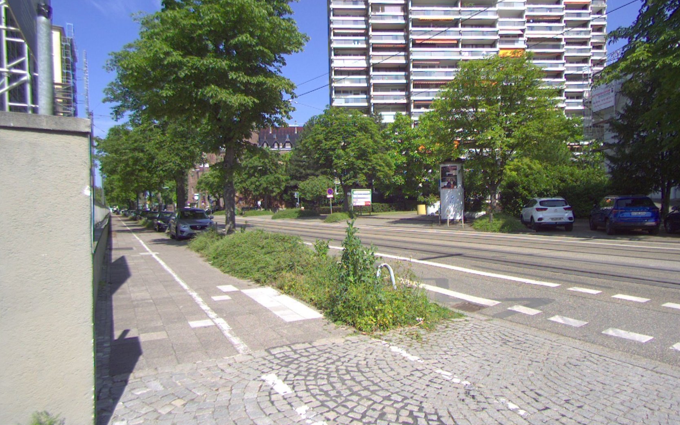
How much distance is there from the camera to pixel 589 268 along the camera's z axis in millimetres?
8359

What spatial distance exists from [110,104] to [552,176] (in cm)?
2922

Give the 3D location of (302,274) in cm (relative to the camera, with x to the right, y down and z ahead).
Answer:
(-73, 117, 792)

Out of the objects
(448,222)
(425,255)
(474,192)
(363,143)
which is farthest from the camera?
(363,143)

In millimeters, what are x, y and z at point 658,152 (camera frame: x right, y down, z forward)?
(16629, -3031, 20667)

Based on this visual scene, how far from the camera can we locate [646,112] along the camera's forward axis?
1646cm

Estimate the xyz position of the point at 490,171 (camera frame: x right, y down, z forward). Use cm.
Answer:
(921, -241, 2449)

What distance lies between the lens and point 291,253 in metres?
8.36

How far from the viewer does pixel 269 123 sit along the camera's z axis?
13.8 metres

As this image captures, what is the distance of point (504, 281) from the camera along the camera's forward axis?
7804 mm

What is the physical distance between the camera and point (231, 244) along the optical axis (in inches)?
416

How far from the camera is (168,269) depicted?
31.7 ft

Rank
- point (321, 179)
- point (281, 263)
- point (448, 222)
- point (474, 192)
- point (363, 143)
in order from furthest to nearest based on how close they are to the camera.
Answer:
point (321, 179)
point (363, 143)
point (474, 192)
point (448, 222)
point (281, 263)

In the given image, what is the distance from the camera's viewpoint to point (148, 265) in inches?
410

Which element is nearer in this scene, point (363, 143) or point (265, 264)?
point (265, 264)

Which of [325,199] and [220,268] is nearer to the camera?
[220,268]

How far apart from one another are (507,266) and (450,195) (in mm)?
17858

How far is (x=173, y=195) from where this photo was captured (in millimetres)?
25995

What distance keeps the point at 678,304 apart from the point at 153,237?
19.5 meters

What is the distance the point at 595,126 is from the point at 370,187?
30.4 metres

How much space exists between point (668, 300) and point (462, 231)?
12328 millimetres

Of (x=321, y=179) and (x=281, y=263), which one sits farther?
(x=321, y=179)

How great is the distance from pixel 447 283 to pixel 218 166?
936cm
